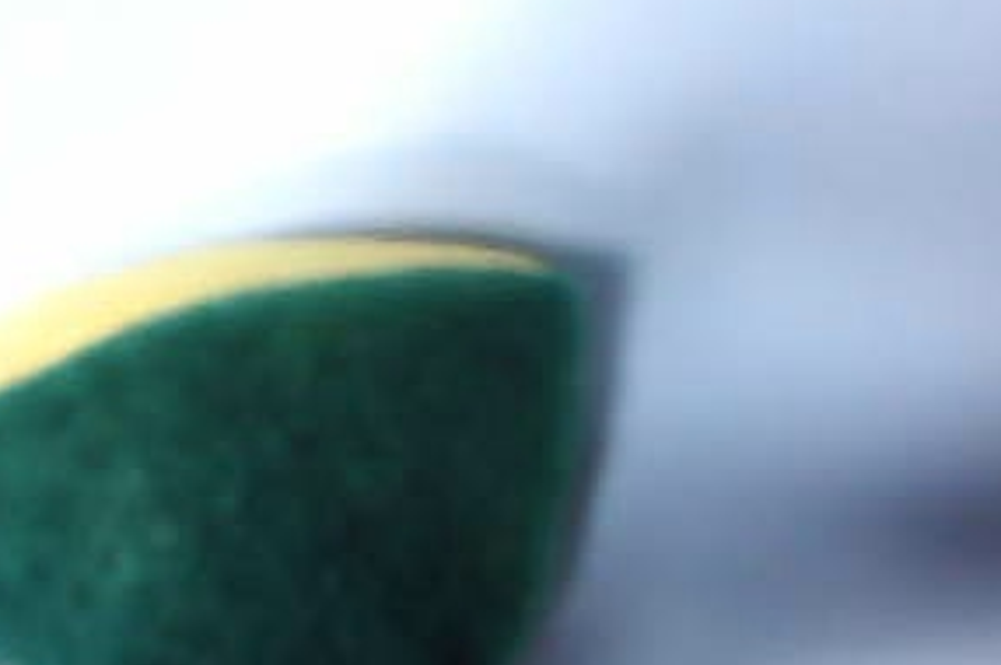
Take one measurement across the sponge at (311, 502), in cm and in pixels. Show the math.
Actual span ≈ 5.8 cm
Opposite edges: (17, 314), (524, 639)
Span in the image = √((524 − 17)² + (639 − 314)²) = 602 px
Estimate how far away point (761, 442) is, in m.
0.158
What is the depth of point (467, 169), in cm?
15.0
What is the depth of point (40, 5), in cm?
14.6
